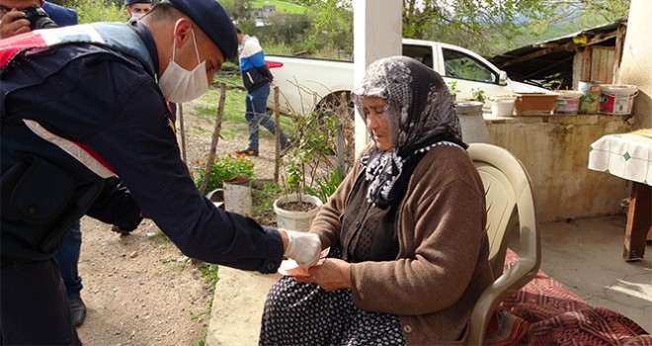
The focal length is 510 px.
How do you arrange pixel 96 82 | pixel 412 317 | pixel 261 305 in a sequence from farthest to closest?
pixel 261 305 → pixel 412 317 → pixel 96 82

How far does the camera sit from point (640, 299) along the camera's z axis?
333 cm

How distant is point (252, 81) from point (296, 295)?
5281 millimetres

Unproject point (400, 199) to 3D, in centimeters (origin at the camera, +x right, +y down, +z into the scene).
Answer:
(29, 10, 195)

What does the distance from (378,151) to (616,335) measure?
52.2 inches

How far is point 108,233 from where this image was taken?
4.64 metres

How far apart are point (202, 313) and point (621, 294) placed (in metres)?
2.78

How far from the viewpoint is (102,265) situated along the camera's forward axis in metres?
4.04

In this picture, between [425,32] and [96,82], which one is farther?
[425,32]

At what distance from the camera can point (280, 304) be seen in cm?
208

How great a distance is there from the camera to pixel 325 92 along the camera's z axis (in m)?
7.78

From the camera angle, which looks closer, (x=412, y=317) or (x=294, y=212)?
(x=412, y=317)

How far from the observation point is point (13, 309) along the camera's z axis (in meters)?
1.45

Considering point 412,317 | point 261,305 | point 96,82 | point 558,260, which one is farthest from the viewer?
point 558,260

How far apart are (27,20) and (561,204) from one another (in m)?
4.21

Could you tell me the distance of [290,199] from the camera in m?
3.96

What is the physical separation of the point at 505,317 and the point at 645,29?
3253 millimetres

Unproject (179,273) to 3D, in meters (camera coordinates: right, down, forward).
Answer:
(-1.11, 0.76, 3.85)

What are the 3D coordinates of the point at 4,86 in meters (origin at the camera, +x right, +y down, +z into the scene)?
(-0.82, -0.22, 1.30)

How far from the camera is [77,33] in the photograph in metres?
1.38

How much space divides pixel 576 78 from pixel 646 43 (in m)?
4.76

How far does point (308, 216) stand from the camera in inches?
143

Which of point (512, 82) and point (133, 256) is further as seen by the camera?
point (512, 82)
